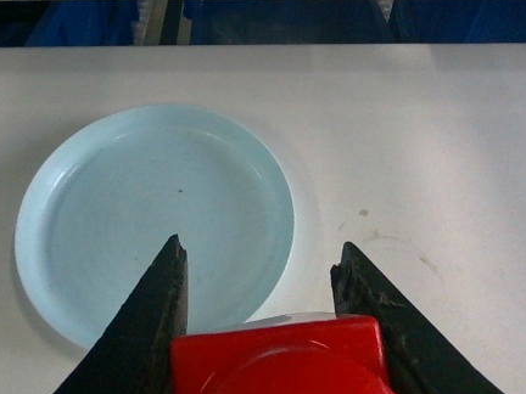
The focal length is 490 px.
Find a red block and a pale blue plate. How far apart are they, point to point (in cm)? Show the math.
Red block: pixel (286, 377), depth: about 6.3 cm
Pale blue plate: pixel (147, 195), depth: about 35.3 cm
Gap in the image plane: about 5.8 cm
Depth gap = 35.3 - 6.3 = 29.0 cm
Total distance = sqrt(gap in the image plane^2 + depth gap^2) = sqrt(5.8^2 + 29.0^2) = 29.6 cm
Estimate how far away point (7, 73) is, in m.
0.440
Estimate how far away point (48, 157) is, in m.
0.350
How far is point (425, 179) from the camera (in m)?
0.363
